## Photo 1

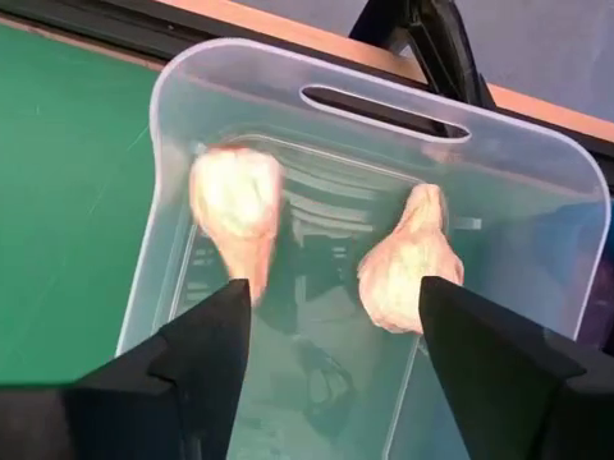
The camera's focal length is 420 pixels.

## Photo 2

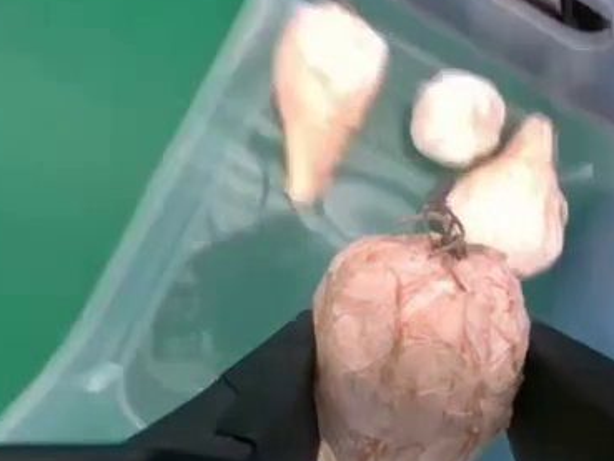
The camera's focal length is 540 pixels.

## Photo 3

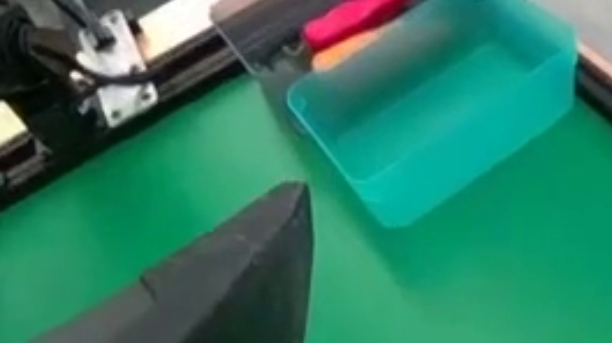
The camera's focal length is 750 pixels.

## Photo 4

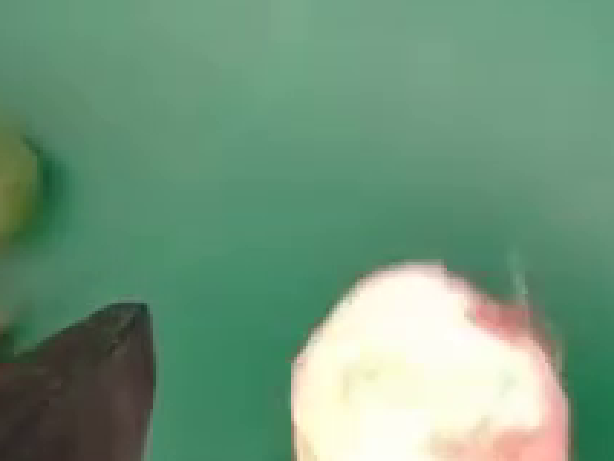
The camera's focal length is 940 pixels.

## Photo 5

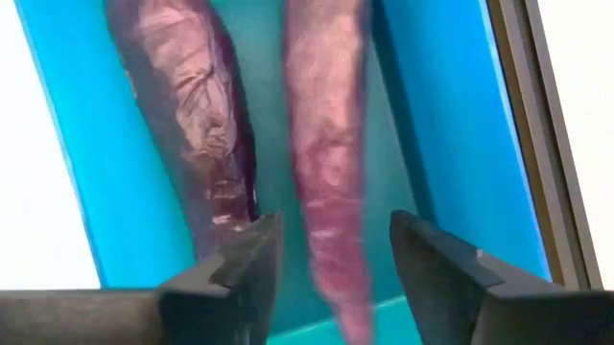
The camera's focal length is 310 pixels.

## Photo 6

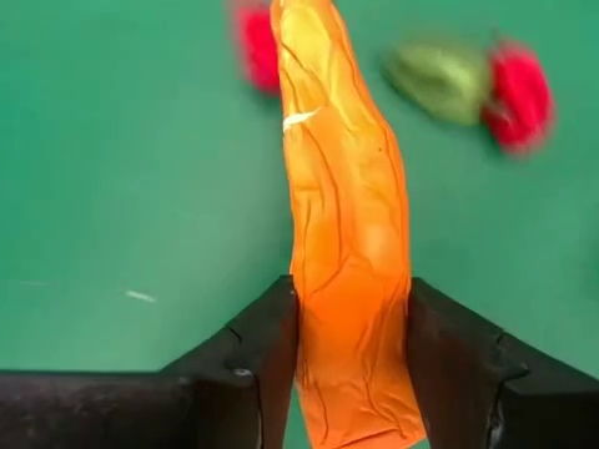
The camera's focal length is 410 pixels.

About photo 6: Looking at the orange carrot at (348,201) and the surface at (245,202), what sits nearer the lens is the orange carrot at (348,201).
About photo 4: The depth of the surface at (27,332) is 6.6 in.
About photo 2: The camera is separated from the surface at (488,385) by 3.2 in.
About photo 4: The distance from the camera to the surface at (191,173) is 6.4 in.
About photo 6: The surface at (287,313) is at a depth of 3.4 in.
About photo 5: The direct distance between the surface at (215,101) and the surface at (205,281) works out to 3.1 in.
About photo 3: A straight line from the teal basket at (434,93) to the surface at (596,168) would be 6.0 in long.
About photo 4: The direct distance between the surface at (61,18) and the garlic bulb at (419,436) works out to 3.9 in.
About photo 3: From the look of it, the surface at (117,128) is 28.5 in from the camera.
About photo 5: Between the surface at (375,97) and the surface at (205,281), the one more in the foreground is the surface at (205,281).
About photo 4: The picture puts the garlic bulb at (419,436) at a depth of 4.7 in.
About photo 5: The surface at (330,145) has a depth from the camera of 4.7 in.
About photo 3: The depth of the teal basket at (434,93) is 23.7 in.
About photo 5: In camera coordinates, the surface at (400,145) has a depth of 6.3 in.
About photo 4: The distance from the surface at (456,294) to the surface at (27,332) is 3.2 in.
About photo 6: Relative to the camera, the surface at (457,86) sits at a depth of 6.4 in.
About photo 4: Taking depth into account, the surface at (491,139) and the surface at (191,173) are 2.0 in apart.
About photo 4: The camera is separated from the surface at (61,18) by 6.6 in.
